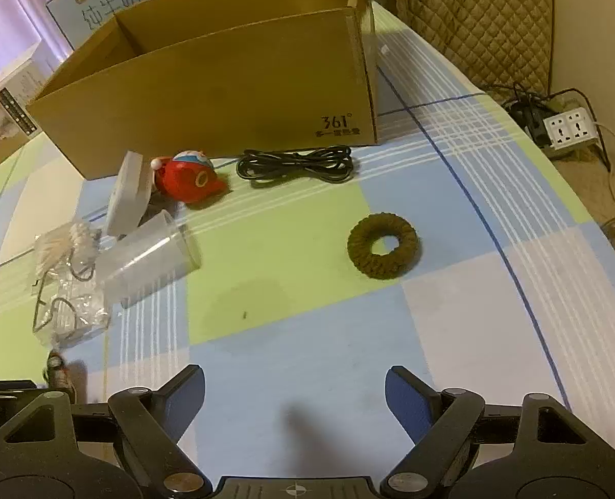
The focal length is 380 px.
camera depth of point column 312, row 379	21.8 centimeters
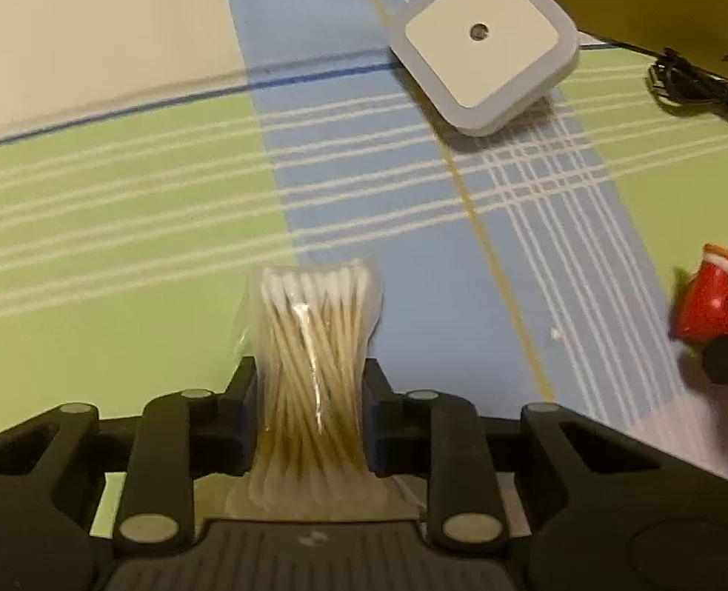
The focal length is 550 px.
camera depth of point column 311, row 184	20.1 centimeters
